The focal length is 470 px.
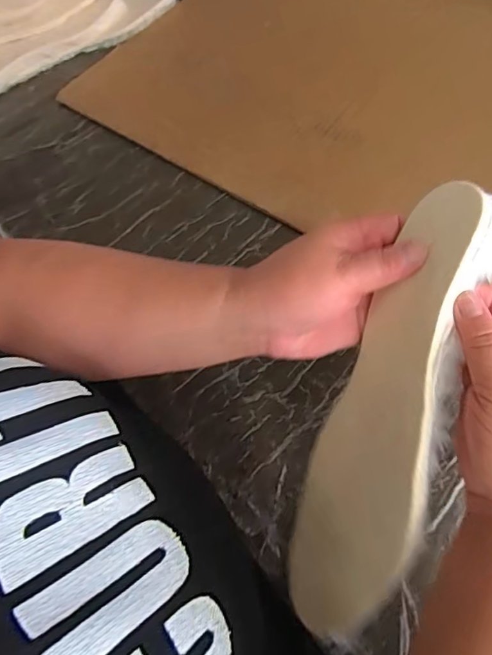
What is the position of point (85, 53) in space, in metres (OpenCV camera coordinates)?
(-0.222, -0.390, 0.649)

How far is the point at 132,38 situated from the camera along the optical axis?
0.64 meters

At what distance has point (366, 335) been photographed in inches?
12.03

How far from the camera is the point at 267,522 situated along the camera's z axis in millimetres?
396

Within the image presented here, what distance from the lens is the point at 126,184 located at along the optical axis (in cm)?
55.3

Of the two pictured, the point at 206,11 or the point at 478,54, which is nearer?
the point at 478,54

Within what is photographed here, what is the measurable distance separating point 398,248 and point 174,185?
339mm

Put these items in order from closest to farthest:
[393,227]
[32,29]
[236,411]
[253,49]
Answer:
[393,227] < [236,411] < [253,49] < [32,29]

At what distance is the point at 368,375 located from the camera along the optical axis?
0.996 feet

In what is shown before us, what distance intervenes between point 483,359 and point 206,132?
1.442 ft

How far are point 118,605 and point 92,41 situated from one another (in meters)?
0.66

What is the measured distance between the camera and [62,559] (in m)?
0.26

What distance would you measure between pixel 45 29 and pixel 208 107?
271mm

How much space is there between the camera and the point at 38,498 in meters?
0.27

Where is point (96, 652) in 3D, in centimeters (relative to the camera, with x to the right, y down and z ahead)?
(-4.8, 11.3, 24.5)

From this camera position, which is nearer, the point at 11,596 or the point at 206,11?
the point at 11,596

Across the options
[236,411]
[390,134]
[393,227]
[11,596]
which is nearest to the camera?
[11,596]

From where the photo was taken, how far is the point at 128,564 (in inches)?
10.74

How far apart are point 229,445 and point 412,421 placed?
18.9cm

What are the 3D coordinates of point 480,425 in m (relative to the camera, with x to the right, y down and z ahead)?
(0.112, 0.043, 0.224)

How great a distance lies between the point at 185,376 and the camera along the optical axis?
17.76 inches

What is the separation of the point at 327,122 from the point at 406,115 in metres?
0.09
